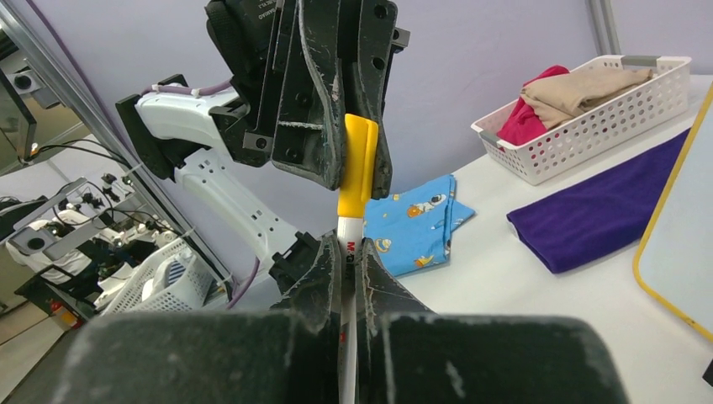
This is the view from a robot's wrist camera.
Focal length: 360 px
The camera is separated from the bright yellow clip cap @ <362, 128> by 142 mm.
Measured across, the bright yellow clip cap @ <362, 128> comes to 11 mm.
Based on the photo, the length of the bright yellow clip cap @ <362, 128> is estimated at 39 mm.
